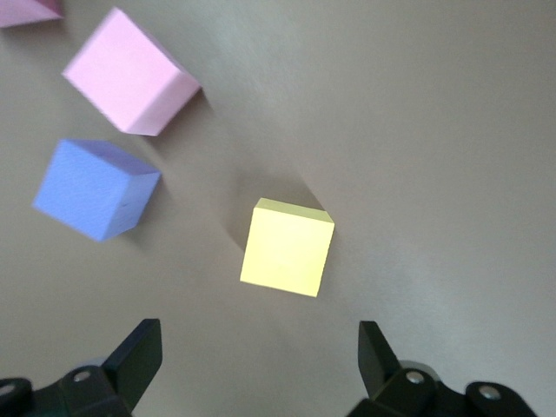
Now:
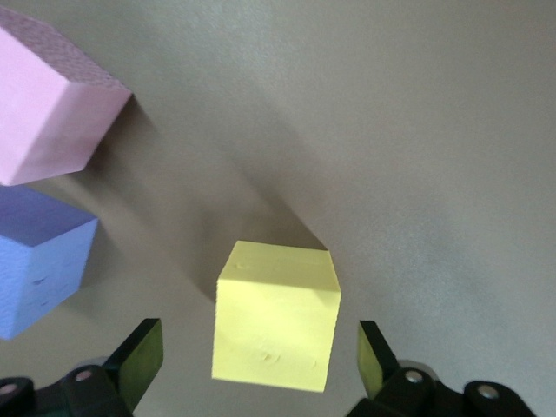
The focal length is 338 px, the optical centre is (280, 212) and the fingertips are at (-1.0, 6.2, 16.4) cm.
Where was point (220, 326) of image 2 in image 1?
[251, 241]
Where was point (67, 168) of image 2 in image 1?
[151, 130]
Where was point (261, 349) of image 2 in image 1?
[276, 261]
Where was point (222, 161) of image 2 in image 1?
[258, 139]
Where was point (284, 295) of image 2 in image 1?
[296, 222]
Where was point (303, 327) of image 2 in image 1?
[307, 247]
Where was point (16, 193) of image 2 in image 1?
[111, 146]
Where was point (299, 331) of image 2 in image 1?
[303, 250]
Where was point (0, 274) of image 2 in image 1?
[105, 192]
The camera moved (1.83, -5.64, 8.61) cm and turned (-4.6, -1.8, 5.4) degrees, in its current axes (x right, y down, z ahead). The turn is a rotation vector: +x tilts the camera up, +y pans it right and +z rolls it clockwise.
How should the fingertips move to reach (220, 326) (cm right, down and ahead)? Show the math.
Same point in image 1: (251, 241)
Lens distortion: small
With the camera's turn undone = (251, 241) rotated by (4.6, 1.8, -5.4) degrees = (263, 216)
Shift in y = 216 − 326 = -110 px
Pixels from centre = 216 − 212 = 4 px
Depth = (focal length × move down − pixels from centre × move ahead) ÷ shift = (338 × (-5.64) − 4 × 8.61) ÷ (-110) = (-1906.32 − 34.44) ÷ (-110) = -1940.76 ÷ (-110) = 17.6 cm
Right of the camera = (x − centre x) × depth ÷ focal length = (220 − 280) × 17.6 ÷ 338 = -3.1 cm
Down from the camera = (y − centre y) × depth ÷ focal length = (326 − 212) × 17.6 ÷ 338 = 5.9 cm
From the fingertips = (right, down, depth) − fingertips = (-3.1, 5.9, 17.6) − (-1.0, 6.2, 16.4) = (-2.1, -0.3, 1.2) cm
Is that point where the fingertips would close? maybe
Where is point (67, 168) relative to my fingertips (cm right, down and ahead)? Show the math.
Same point in image 1: (151, 130)
Lens distortion: small
With the camera's turn undone = (151, 130) rotated by (4.6, 1.8, -5.4) degrees = (152, 114)
Shift in x = 152 − 67 = 85 px
Pixels from centre = 152 − 280 = -128 px
Depth = (focal length × move right − pixels from centre × move ahead) ÷ shift = (338 × 1.83 − (-128) × 8.61) ÷ 85 = (618.54 − (-1102.08)) ÷ 85 = 1720.62 ÷ 85 = 20.2 cm
Right of the camera ≈ -12.9 cm
Down from the camera ≈ -2.7 cm
From the fingertips = (right, down, depth) − fingertips = (-12.9, -2.7, 20.2) − (-1.0, 6.2, 16.4) = (-11.9, -8.9, 3.8) cm
Is that point where the fingertips would close? no
